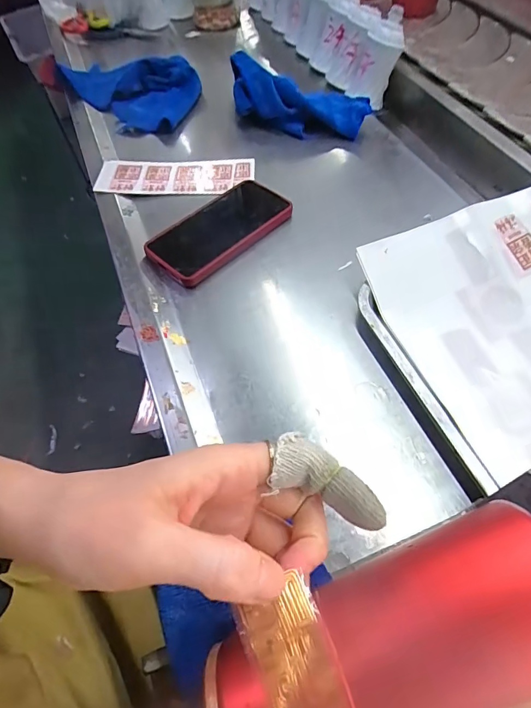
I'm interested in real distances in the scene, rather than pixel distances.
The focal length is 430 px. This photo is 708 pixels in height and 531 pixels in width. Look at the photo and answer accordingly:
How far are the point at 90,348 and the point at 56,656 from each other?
41.55 inches

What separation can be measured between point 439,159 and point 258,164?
0.893 ft

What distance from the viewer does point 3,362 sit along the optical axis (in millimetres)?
1336

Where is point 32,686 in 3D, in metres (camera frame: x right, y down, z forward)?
(-0.120, 0.172, 0.220)

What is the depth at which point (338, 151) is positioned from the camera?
0.627 m

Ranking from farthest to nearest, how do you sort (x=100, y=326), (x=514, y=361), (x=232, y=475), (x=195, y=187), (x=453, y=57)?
(x=100, y=326), (x=453, y=57), (x=195, y=187), (x=514, y=361), (x=232, y=475)

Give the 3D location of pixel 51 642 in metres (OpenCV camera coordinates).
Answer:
(-0.169, 0.228, 0.337)

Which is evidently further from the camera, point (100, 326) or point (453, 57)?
point (100, 326)

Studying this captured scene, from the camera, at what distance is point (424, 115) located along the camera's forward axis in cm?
64.1

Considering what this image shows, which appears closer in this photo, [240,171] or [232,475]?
[232,475]

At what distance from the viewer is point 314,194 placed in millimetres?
677

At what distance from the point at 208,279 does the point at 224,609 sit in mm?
317

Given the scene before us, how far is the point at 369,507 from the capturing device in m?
0.197

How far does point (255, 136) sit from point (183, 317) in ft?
1.224

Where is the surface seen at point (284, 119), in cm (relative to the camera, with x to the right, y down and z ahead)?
(2.8, -34.2, 62.4)

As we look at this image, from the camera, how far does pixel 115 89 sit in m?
0.728

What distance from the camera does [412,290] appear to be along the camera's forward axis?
1.372 feet

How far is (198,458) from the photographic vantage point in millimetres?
189

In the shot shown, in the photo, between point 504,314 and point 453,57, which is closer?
point 504,314

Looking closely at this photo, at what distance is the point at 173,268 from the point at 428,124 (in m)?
0.463

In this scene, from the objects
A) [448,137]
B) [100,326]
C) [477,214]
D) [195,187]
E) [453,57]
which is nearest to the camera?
[477,214]

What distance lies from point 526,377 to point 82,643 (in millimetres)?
438

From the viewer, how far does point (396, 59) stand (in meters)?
0.644
